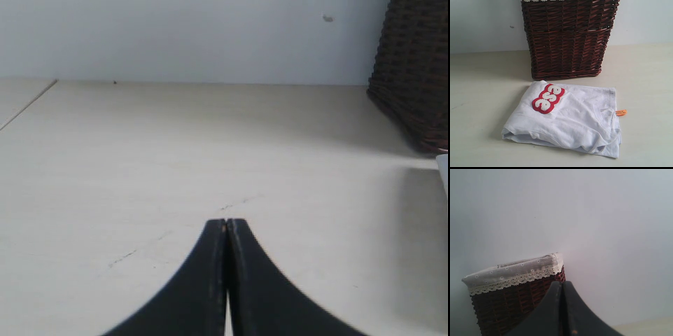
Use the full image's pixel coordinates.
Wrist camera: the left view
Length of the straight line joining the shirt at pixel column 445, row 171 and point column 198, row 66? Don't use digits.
forty-five centimetres

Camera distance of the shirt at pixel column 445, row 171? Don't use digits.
forty-two centimetres

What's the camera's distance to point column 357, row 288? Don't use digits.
thirty-one centimetres

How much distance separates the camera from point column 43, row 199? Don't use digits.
forty centimetres

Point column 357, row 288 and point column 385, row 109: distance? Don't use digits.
thirty-six centimetres

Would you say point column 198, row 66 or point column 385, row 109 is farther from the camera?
point column 198, row 66

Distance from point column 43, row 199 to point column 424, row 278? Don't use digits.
forty centimetres

